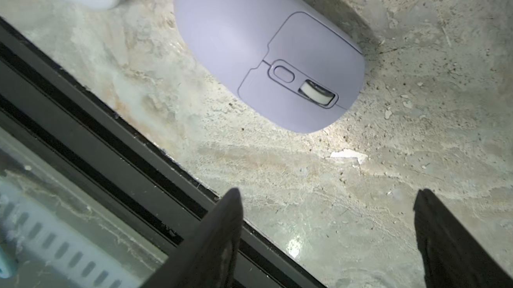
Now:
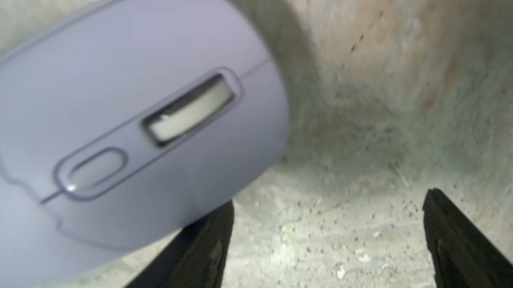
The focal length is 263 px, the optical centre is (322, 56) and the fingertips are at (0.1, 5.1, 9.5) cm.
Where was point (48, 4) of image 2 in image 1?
out of view
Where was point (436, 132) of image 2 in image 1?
[477, 2]
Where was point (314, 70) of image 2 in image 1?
out of view
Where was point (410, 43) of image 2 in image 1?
out of view
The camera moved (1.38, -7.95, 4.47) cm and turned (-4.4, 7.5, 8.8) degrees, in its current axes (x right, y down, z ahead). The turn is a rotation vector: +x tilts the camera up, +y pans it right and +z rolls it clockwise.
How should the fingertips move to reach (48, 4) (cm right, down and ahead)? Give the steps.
Match in image 1: out of view, so can't triangulate
Depth by eye ~ 7.7 cm
Right of the camera = (x - centre x) * depth / focal length = (48 - 322) * 7.7 / 263 = -8.0 cm
Down from the camera = (y - centre y) * depth / focal length = (4 - 56) * 7.7 / 263 = -1.5 cm
Offset = (right, down, depth) - fingertips = (-8.0, -1.5, 7.7) - (0.1, 5.1, 9.5) = (-8.1, -6.6, -1.8) cm
Between the fingers? no
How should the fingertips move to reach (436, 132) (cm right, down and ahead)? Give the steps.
Match in image 1: (477, 2)
Lens distortion: small
Without the rotation = (477, 2) rotated by (4.4, -7.5, -8.8) degrees = (426, -35)
Parallax in y = -35 - 132 = -167 px
Pixels from centre = -35 - 56 = -91 px
Depth = (focal length * move down - pixels from centre * move ahead) / parallax = (263 * (-7.95) - (-91) * 4.47) / (-167) = (-2090.85 - (-406.77)) / (-167) = -1684.08 / (-167) = 10.1 cm
Right of the camera ~ 4.4 cm
Down from the camera ~ 2.7 cm
Offset = (right, down, depth) - fingertips = (4.4, 2.7, 10.1) - (0.1, 5.1, 9.5) = (4.3, -2.4, 0.6) cm
Between the fingers? no
